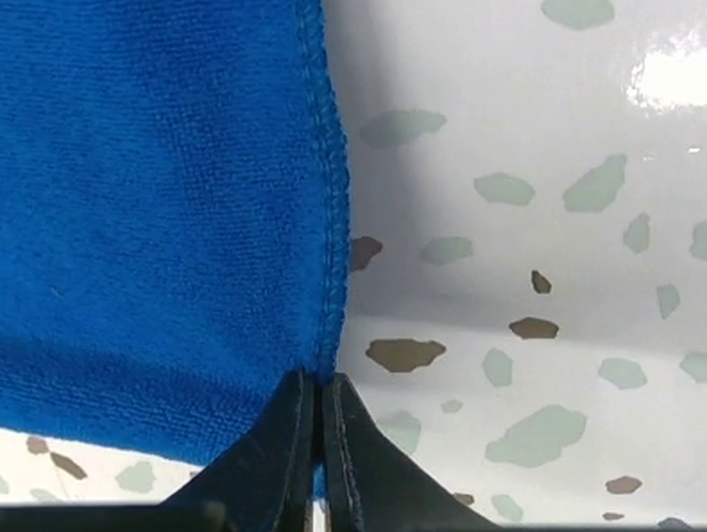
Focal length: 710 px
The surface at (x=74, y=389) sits 19.8cm from the camera.
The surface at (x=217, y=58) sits 14.1cm from the camera.
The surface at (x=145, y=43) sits 14.2cm from the camera.
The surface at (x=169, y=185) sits 15.9cm from the camera.
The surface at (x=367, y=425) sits 11.2cm from the camera.
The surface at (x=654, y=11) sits 12.0cm from the camera.
